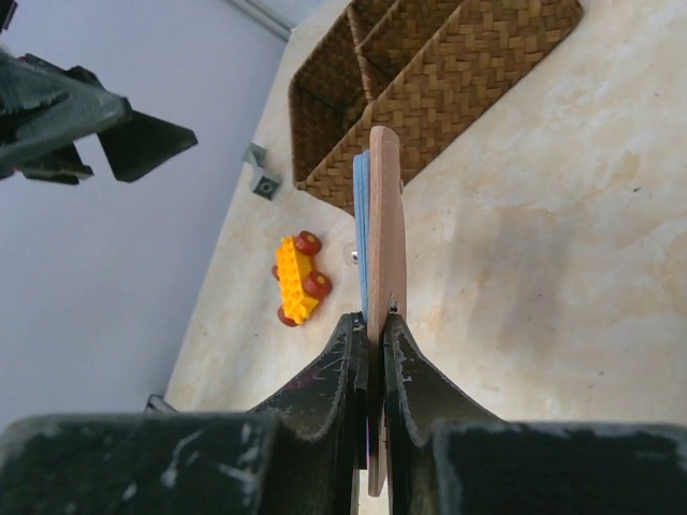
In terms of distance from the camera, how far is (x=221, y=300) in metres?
0.702

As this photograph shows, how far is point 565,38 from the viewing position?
326mm

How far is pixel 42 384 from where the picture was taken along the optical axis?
2.376ft

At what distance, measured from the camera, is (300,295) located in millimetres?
463

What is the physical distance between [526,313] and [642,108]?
0.141 meters

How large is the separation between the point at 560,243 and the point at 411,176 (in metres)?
0.172

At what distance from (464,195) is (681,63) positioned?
0.162 meters

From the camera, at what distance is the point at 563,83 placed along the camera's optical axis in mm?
315

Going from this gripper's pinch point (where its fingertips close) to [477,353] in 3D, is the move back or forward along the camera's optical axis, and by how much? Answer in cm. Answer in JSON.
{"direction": "forward", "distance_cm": 14.9}

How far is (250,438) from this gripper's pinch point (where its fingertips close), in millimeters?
116

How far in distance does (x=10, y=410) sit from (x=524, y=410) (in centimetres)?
74.0

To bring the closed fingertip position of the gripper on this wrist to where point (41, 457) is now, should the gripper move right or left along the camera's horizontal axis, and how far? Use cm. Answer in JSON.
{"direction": "left", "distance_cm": 3.2}

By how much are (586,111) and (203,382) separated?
573 mm

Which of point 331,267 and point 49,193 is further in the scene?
point 49,193

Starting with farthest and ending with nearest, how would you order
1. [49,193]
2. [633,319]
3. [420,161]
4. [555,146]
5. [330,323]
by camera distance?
[49,193] → [330,323] → [420,161] → [555,146] → [633,319]

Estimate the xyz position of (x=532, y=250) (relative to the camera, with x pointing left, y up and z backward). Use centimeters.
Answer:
(-12.2, 0.5, -28.9)

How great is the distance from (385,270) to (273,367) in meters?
0.410

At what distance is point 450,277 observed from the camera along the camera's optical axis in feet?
1.116

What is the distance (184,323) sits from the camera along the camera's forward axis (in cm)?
83.5

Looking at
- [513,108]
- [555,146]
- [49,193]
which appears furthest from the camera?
[49,193]

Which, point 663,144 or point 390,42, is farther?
point 390,42

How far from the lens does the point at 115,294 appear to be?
77.9cm

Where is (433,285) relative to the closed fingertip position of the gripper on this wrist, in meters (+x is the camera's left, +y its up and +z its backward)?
(-0.059, 0.000, -0.204)

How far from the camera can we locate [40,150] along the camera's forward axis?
0.295 meters

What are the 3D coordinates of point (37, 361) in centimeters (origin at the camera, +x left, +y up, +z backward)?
(44.7, -15.2, -72.1)

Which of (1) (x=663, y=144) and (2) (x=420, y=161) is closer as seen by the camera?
(1) (x=663, y=144)

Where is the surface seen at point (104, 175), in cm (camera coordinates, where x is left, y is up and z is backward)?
(37.7, 13.0, -77.5)
